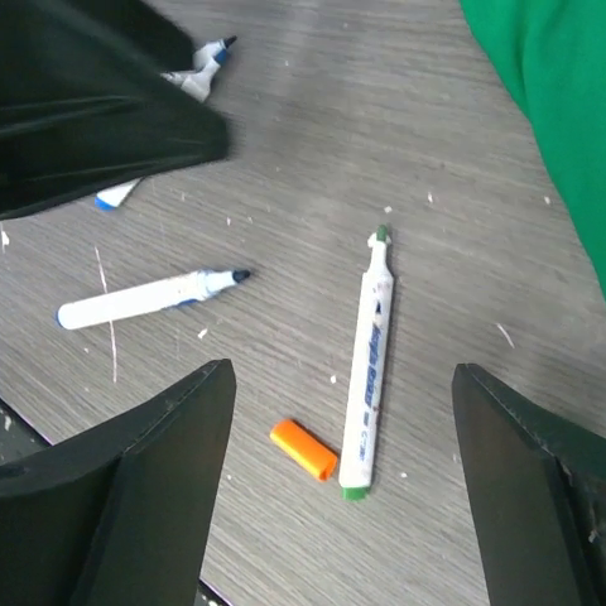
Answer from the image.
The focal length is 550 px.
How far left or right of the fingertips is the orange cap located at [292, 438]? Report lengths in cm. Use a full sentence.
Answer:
The lateral offset of the orange cap located at [292, 438] from the gripper fingertips is 2.2cm to the left.
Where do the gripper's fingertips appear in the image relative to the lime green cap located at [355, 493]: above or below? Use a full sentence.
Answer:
The gripper's fingertips appear above the lime green cap located at [355, 493] in the image.
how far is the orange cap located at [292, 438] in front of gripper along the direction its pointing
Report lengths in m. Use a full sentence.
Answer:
To be level with the orange cap located at [292, 438], the gripper must still advance 0.027m.
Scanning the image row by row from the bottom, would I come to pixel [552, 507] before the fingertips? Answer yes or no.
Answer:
Yes.
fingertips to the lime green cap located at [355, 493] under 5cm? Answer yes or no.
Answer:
no
